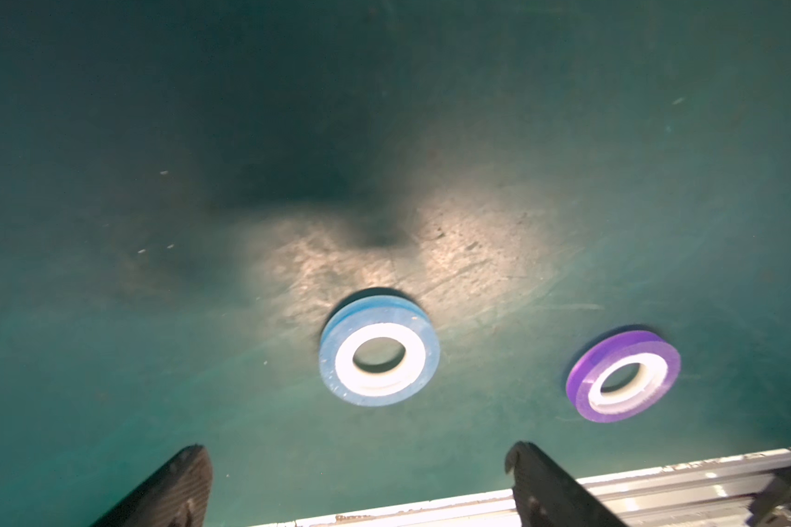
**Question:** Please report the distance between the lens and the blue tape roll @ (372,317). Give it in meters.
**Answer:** 0.131

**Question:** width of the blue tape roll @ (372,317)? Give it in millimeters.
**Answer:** 55

